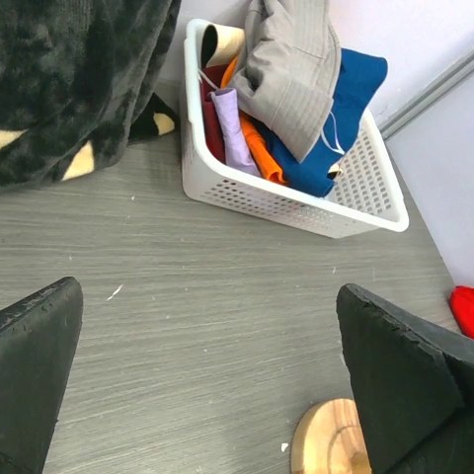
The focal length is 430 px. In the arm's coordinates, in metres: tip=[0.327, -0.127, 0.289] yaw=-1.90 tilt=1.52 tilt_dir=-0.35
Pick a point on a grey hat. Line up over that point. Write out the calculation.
Grey hat: at (282, 81)
Going straight down, the gripper lands at: (40, 438)
Offset right in the image ≈ 0.144 m
Offset up in the image ≈ 0.359 m
Image right, in the arm's axes = (cos(yaw), sin(yaw)) = (cos(-1.90), sin(-1.90)) = (-0.323, -0.946)
Image up, in the arm's axes = (-sin(yaw), cos(yaw)) = (0.946, -0.323)
Move = offset right × image right + offset up × image up = 0.144 × (-0.323, -0.946) + 0.359 × (0.946, -0.323) = (0.293, -0.252) m
Goal = tip + move = (0.327, -0.127) + (0.293, -0.252) = (0.620, -0.379) m
Distance to move = √(0.293² + (-0.252)²) = 0.386 m
Lined up before moving (within 0.02 m)? 0.386 ≥ 0.02, so no
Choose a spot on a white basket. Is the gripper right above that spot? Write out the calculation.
White basket: at (335, 214)
Going straight down, the gripper lands at: (40, 438)
Offset right in the image ≈ 0.274 m
Offset up in the image ≈ 0.271 m
Image right, in the arm's axes = (cos(yaw), sin(yaw)) = (cos(-1.90), sin(-1.90)) = (-0.323, -0.946)
Image up, in the arm's axes = (-sin(yaw), cos(yaw)) = (0.946, -0.323)
Move = offset right × image right + offset up × image up = 0.274 × (-0.323, -0.946) + 0.271 × (0.946, -0.323) = (0.168, -0.347) m
Goal = tip + move = (0.327, -0.127) + (0.168, -0.347) = (0.495, -0.474) m
Distance to move = √(0.168² + (-0.347)²) = 0.386 m
Lined up (within 0.02 m)? 0.386 ≥ 0.02, so no
